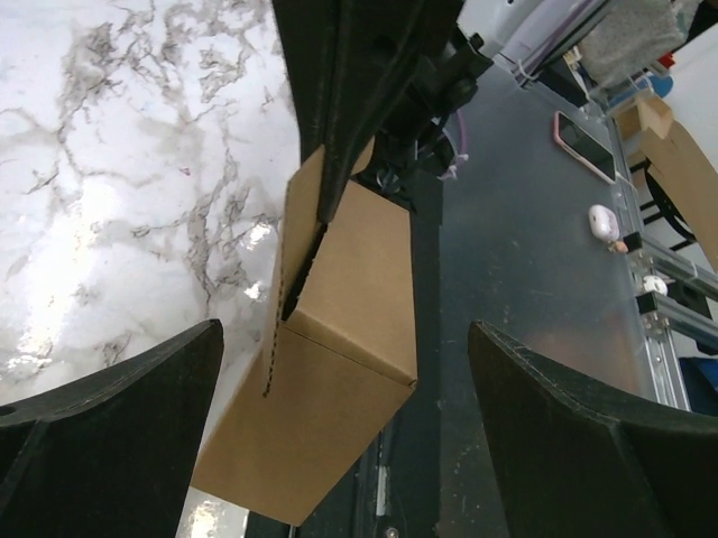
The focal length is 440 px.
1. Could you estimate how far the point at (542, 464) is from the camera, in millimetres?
Estimated at 89 millimetres.
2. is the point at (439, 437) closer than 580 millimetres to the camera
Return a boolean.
True
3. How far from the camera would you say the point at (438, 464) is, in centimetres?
Close to 38.2 centimetres.
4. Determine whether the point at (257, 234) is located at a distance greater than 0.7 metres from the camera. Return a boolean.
False
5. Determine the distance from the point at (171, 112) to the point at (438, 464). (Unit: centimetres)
Just about 38.5 centimetres.
